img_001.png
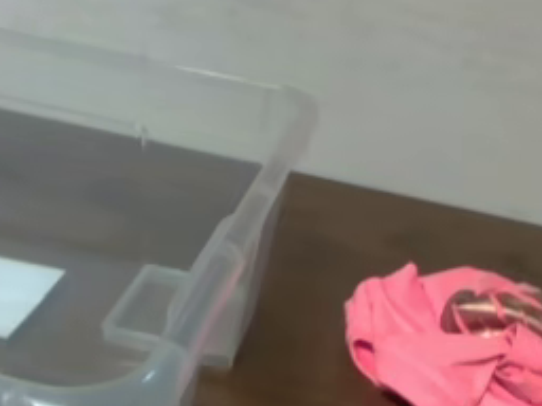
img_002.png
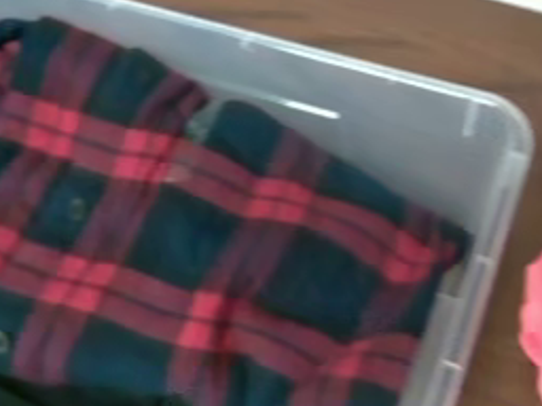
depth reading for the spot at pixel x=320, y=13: 55.4cm.
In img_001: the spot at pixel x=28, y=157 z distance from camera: 42.6cm.
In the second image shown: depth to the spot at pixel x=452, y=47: 52.3cm.
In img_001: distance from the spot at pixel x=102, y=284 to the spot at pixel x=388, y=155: 29.8cm.
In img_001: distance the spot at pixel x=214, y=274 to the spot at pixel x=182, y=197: 20.5cm.
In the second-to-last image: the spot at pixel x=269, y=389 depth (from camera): 36.6cm.
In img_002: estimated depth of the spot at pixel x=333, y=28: 54.6cm.
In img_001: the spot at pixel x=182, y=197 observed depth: 41.5cm.
